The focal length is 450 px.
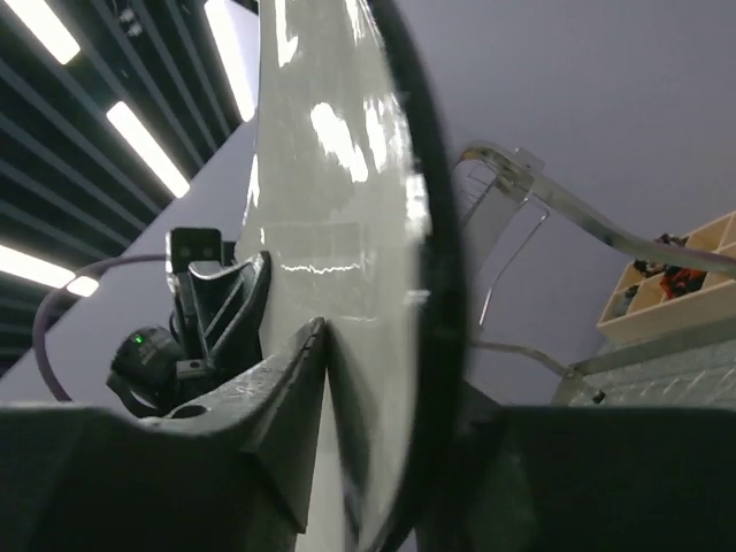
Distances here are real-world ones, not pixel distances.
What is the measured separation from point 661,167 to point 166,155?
2892mm

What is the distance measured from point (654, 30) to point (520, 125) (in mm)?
317

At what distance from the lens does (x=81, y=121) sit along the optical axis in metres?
2.35

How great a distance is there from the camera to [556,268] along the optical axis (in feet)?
3.13

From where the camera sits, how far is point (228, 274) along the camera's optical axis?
0.29m

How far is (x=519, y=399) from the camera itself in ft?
2.90

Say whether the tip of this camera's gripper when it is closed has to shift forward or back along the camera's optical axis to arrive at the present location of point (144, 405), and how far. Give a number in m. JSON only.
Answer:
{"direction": "forward", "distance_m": 0.208}

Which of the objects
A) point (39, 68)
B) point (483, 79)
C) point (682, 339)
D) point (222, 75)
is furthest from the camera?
point (222, 75)

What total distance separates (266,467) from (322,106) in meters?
0.10

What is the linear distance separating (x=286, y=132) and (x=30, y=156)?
272.0 cm

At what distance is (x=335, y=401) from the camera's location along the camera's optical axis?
126 mm

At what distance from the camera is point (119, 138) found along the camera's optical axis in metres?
2.59

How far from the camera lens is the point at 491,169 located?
424 millimetres

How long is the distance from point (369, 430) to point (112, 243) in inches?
132.85

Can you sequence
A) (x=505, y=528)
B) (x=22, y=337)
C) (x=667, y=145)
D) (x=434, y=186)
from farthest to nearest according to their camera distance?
(x=22, y=337)
(x=667, y=145)
(x=434, y=186)
(x=505, y=528)

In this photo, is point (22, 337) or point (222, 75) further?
point (222, 75)

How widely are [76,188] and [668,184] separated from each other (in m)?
2.85

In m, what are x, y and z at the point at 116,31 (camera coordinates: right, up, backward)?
(-1.297, 1.209, -2.235)

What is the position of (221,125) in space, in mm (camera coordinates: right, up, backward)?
(-1088, 1036, -3162)

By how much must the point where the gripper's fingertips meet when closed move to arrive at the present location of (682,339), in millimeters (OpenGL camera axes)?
(389, -65, -411)

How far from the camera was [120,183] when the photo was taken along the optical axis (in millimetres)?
2772

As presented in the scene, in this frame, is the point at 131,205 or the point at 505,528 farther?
the point at 131,205

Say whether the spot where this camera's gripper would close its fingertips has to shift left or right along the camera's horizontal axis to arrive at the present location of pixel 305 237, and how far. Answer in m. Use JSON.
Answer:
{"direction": "left", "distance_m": 0.021}

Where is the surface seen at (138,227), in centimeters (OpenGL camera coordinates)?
(-163.1, 31.9, -308.5)

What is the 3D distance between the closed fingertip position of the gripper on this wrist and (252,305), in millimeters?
125

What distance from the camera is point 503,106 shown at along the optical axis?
0.87 metres

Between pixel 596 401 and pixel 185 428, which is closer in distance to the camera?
pixel 185 428
